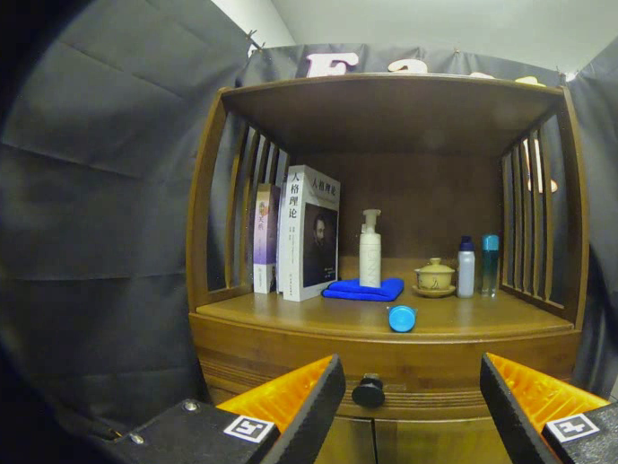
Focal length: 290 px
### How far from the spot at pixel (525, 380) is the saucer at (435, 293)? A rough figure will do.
The direct distance between the saucer at (435, 293) and the spot at pixel (525, 380) works out to 44 centimetres.

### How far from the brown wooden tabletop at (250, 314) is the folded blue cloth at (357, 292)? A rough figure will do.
The direct distance between the folded blue cloth at (357, 292) and the brown wooden tabletop at (250, 314) works out to 21 centimetres.

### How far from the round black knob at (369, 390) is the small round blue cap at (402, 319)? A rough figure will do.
The direct distance between the small round blue cap at (402, 319) and the round black knob at (369, 390) works out to 11 centimetres.

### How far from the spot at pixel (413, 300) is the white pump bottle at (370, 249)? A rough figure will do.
The direct distance between the white pump bottle at (370, 249) and the spot at pixel (413, 300) works out to 14 centimetres.

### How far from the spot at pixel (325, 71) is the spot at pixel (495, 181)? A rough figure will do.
The direct distance between the spot at pixel (495, 181) and the spot at pixel (325, 71) works out to 106 centimetres.

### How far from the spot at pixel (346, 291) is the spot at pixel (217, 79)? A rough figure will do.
The direct distance between the spot at pixel (217, 79) and the spot at pixel (346, 291) works out to 123 centimetres.

